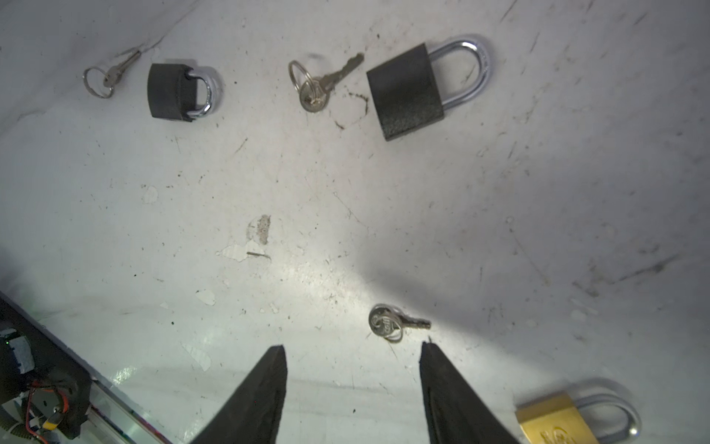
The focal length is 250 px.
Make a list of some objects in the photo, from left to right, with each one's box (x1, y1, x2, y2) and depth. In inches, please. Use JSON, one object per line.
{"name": "small metal key", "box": [83, 50, 142, 98], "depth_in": 7.3}
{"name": "black padlock", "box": [147, 64, 217, 122], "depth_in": 6.1}
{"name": "small metal key", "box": [289, 53, 364, 113], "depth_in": 5.3}
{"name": "black padlock", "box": [367, 36, 491, 141], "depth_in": 4.4}
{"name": "small metal key", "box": [369, 304, 431, 343], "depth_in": 5.4}
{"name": "brass padlock", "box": [515, 393, 641, 444], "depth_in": 4.2}

